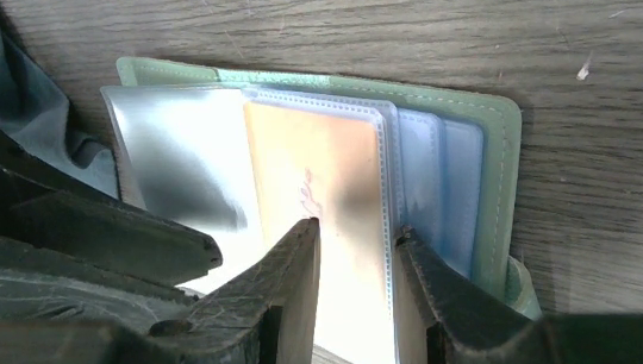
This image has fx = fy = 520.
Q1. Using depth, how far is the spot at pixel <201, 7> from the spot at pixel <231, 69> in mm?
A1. 24

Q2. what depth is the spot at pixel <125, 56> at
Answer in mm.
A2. 219

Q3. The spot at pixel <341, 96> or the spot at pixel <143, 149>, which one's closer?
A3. spot at pixel <341, 96>

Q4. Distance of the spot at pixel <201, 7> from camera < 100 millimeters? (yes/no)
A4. No

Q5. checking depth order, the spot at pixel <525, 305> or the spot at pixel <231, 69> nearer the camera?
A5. spot at pixel <525, 305>

